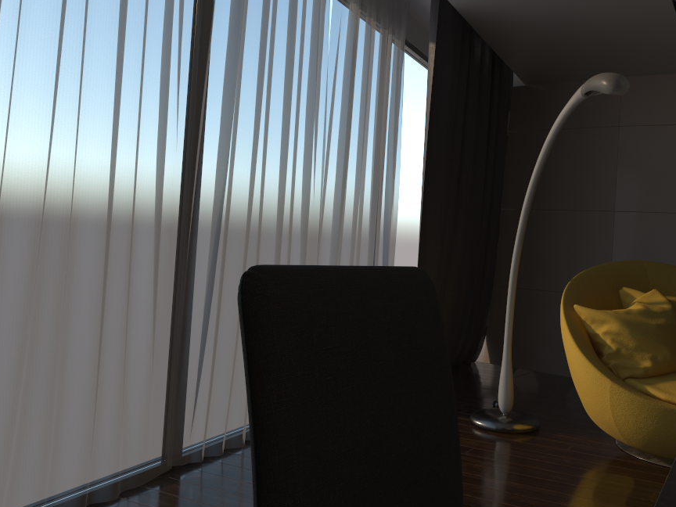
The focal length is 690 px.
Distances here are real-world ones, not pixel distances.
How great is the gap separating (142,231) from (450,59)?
101 inches

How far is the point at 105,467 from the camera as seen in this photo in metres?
2.64

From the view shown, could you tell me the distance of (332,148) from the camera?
401 cm

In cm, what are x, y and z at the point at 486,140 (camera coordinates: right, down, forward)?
(116, -89, 529)

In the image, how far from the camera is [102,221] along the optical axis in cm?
250

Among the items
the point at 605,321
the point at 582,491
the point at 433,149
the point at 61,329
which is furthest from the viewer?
the point at 433,149

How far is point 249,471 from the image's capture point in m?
3.04

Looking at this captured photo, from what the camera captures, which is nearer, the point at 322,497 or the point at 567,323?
the point at 322,497

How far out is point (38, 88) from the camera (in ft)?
7.43

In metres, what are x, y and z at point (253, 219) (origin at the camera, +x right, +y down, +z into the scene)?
(-0.39, -0.16, 3.35)

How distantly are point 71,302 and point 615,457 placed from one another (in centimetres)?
259

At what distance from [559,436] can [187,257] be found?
87.4 inches

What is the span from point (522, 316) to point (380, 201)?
6.74 ft

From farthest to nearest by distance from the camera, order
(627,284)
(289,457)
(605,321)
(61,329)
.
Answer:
(627,284) > (605,321) > (61,329) > (289,457)

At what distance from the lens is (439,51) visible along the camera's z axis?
446 cm

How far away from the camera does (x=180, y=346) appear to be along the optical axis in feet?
9.74

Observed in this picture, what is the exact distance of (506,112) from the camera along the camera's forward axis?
5.71m

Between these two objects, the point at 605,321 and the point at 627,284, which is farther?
the point at 627,284

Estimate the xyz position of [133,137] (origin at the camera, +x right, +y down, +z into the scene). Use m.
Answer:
(-0.73, -0.42, 2.62)

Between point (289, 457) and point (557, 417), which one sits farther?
point (557, 417)

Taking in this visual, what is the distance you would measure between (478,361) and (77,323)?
4307mm

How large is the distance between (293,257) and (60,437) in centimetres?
151

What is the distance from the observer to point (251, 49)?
3.24 metres
